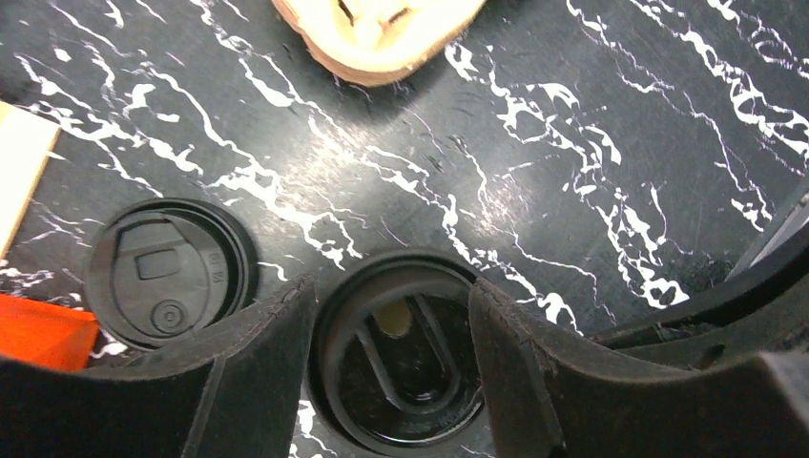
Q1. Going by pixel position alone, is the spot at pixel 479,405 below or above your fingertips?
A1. Below.

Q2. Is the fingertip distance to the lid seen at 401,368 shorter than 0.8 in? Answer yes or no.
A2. No.

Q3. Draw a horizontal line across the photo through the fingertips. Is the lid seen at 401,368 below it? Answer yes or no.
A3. Yes.

